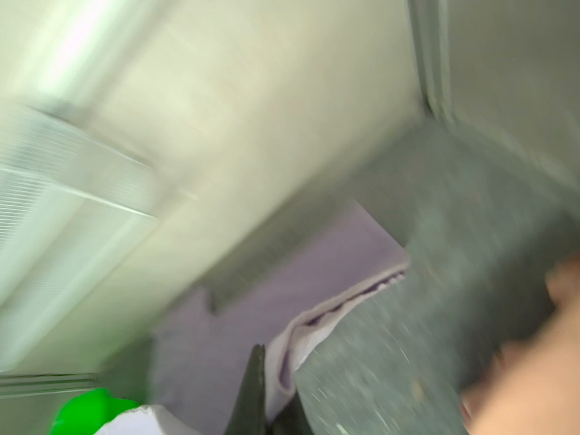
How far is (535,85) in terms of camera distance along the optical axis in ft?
1.091

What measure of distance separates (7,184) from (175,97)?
0.754 ft

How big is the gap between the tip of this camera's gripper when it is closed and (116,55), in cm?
33.1

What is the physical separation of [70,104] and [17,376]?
796 millimetres

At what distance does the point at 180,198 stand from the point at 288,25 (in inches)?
11.99

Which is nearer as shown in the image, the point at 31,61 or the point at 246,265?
the point at 31,61

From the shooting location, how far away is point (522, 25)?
0.298m

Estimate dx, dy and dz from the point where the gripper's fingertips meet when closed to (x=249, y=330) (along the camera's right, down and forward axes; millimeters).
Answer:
(-77, 169, 404)

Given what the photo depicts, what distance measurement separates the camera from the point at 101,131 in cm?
31.0

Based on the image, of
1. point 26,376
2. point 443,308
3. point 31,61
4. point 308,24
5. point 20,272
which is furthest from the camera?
point 26,376

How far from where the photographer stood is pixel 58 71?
9.94 inches

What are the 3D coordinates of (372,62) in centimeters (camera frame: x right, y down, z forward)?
(13.1, -23.4, 40.5)

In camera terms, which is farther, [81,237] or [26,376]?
[26,376]

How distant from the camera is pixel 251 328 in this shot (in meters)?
0.497

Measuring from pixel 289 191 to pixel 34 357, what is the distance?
76.6 cm

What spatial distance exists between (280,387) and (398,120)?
0.539m

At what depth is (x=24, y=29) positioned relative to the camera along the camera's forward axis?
0.224 m

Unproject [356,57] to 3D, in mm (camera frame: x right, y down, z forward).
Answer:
(101, -234, 389)

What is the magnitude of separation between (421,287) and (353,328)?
119 millimetres

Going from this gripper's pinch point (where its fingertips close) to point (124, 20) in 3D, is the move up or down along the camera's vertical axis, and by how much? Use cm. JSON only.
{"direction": "up", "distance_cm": 24.4}

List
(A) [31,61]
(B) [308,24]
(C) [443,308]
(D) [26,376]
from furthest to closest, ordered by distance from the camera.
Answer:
1. (D) [26,376]
2. (C) [443,308]
3. (B) [308,24]
4. (A) [31,61]

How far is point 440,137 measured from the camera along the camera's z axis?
0.454m

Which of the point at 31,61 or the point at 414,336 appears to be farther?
the point at 414,336

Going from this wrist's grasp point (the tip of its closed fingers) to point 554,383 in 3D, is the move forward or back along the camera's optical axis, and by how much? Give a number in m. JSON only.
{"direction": "forward", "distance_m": 0.129}

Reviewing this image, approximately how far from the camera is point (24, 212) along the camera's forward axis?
30.5 cm

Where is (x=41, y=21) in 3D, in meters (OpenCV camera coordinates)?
(-0.251, -0.186, 0.226)

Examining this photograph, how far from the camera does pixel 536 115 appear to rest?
1.182 ft
